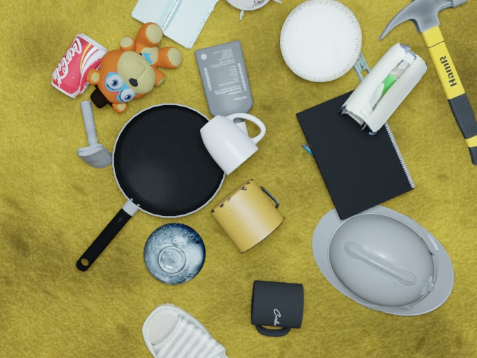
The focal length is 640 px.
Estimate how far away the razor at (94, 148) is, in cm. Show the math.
Edge pixels: (80, 102), (106, 167)
Actual size across the view ≈ 12.5 cm
Apparent size = √((106 - 80)² + (167 - 102)²) = 70 px
Distance from the camera = focal length · actual size / apparent size = 640 · 12.5 / 70 = 114.3 cm
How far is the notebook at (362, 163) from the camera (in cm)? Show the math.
Edge pixels: (332, 98), (378, 205)
Actual size across the view ≈ 20.9 cm
Apparent size = √((378 - 332)² + (205 - 98)²) = 116 px
Distance from the camera = focal length · actual size / apparent size = 640 · 20.9 / 116 = 115.3 cm
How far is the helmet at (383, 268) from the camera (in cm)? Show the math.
Edge pixels: (315, 227), (450, 294)
Actual size across the view ≈ 26.5 cm
Apparent size = √((450 - 315)² + (294 - 227)²) = 151 px
Distance from the camera = focal length · actual size / apparent size = 640 · 26.5 / 151 = 112.3 cm
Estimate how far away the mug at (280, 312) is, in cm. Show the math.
Edge pixels: (276, 281), (276, 337)
Actual size across the view ≈ 10.0 cm
Apparent size = 337 - 281 = 56 px
Distance from the camera = focal length · actual size / apparent size = 640 · 10.0 / 56 = 114.3 cm
